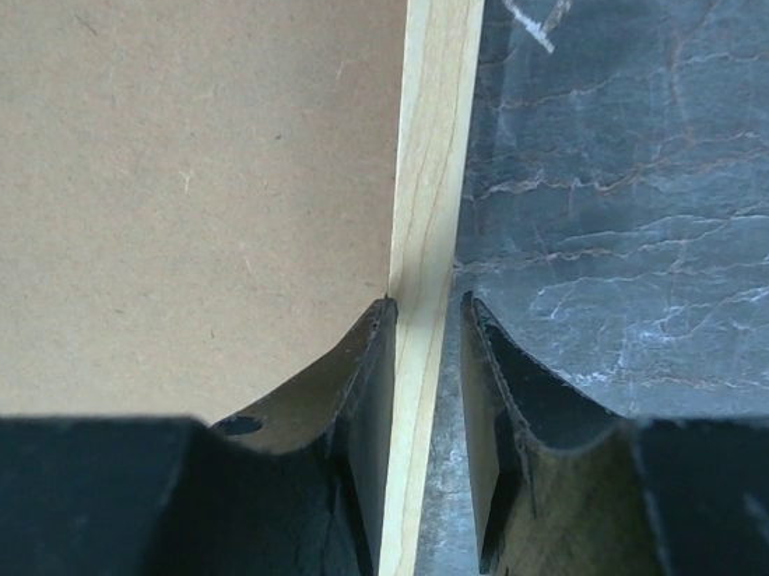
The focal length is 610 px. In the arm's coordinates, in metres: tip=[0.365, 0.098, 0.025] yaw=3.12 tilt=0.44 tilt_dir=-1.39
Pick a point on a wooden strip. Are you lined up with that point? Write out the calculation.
Wooden strip: at (425, 129)
Spot straight below the gripper: (428, 301)
Gap right in the picture ≈ 0.000 m
Gap up in the picture ≈ 0.045 m
Picture right, in the arm's axes = (cos(yaw), sin(yaw)) = (cos(3.12), sin(3.12)) = (-1.000, 0.022)
Picture up, in the arm's axes = (-sin(yaw), cos(yaw)) = (-0.022, -1.000)
Move = gap right × picture right + gap up × picture up = 0.000 × (-1.000, 0.022) + 0.045 × (-0.022, -1.000) = (-0.001, -0.045) m
Goal = tip + move = (0.365, 0.098) + (-0.001, -0.045) = (0.364, 0.053) m
Distance to move = √((-0.001)² + (-0.045)²) = 0.045 m
Lined up (within 0.02 m)? 0.045 ≥ 0.02, so no
